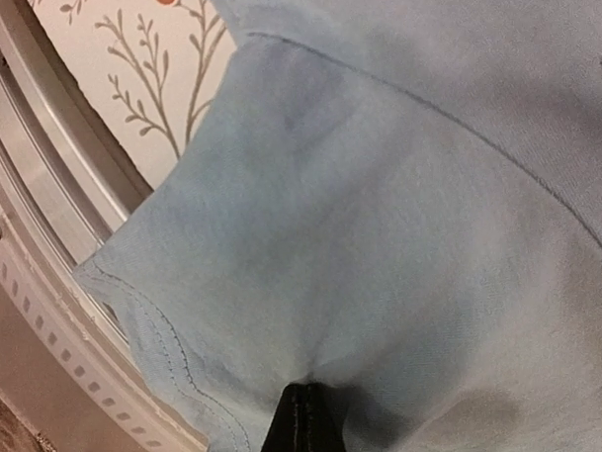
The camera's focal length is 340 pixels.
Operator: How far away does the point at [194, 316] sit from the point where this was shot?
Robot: Approx. 89 mm.
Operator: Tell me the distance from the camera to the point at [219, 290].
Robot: Approx. 82 mm.
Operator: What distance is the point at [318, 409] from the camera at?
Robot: Approx. 76 mm.
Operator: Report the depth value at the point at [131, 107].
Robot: Approx. 73 mm.
